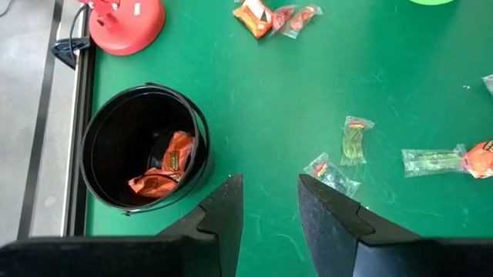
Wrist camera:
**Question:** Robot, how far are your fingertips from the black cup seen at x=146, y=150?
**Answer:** Around 32.3 centimetres to the black cup seen at x=146, y=150.

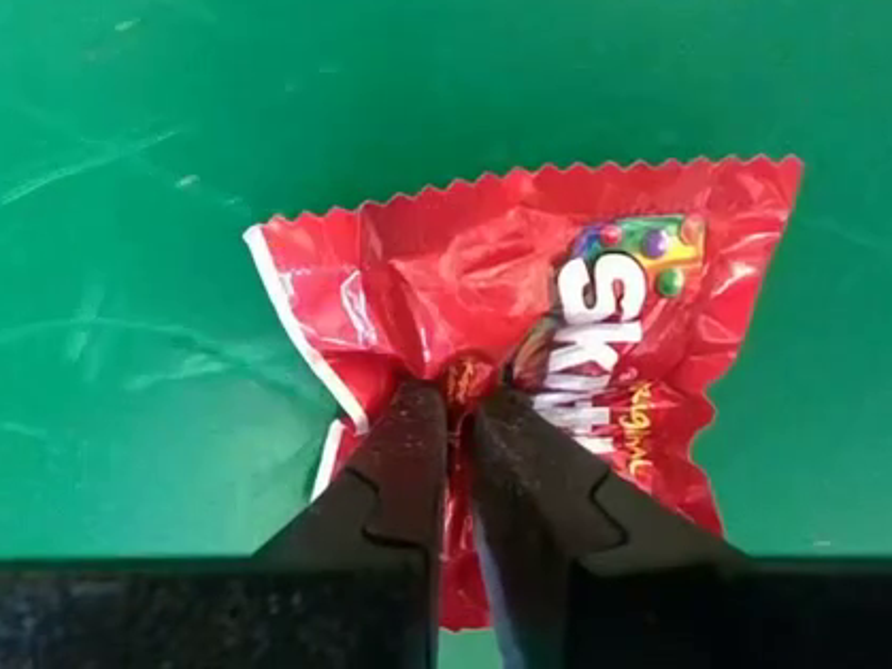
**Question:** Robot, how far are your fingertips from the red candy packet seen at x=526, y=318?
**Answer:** Around 2.5 centimetres to the red candy packet seen at x=526, y=318.

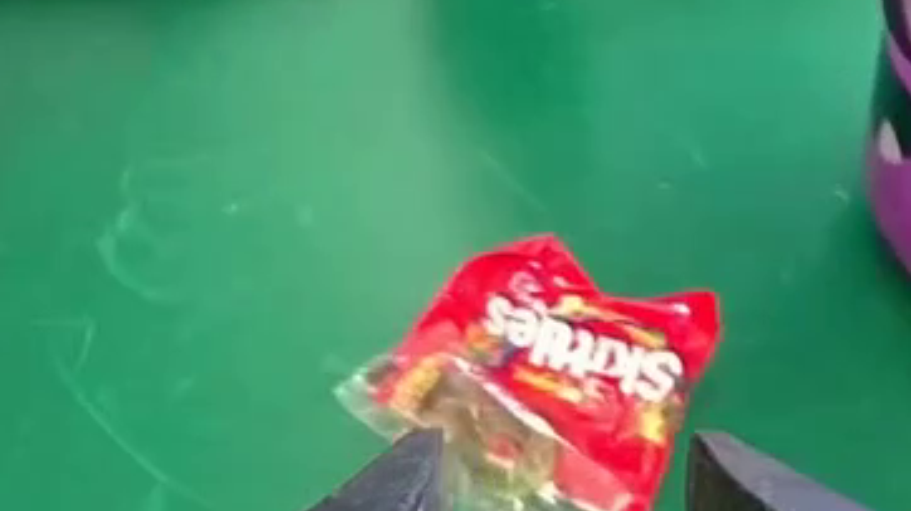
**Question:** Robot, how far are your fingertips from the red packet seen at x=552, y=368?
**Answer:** Around 11.6 centimetres to the red packet seen at x=552, y=368.

